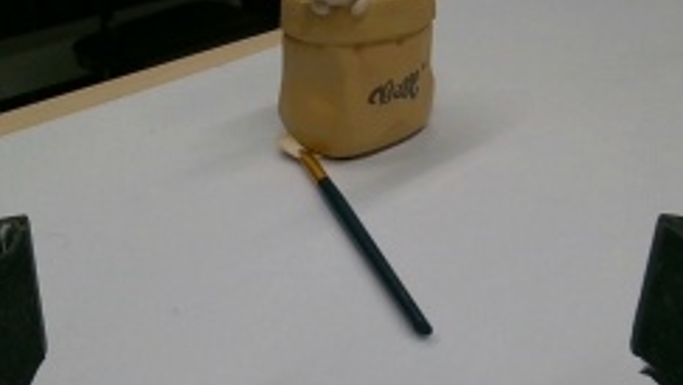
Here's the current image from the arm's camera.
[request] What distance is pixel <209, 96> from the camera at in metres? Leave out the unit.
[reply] 0.410
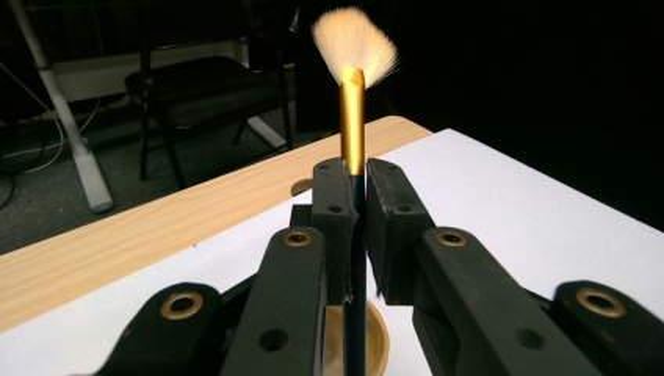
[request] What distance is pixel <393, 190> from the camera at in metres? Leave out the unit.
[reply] 0.088
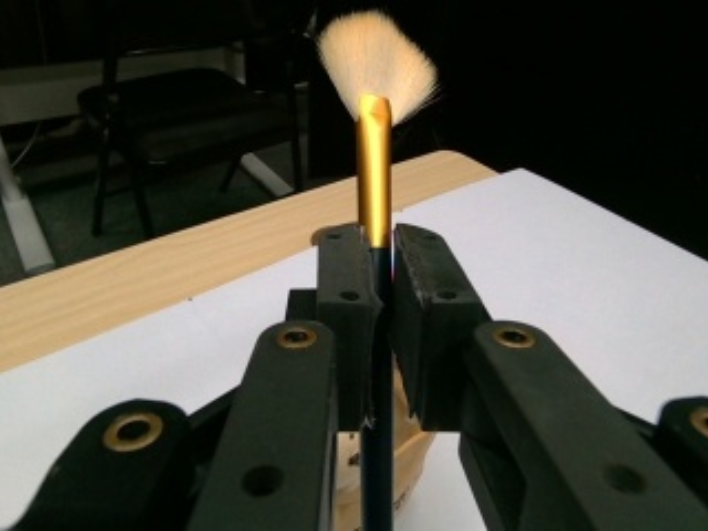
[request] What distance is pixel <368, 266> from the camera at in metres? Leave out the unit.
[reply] 0.089
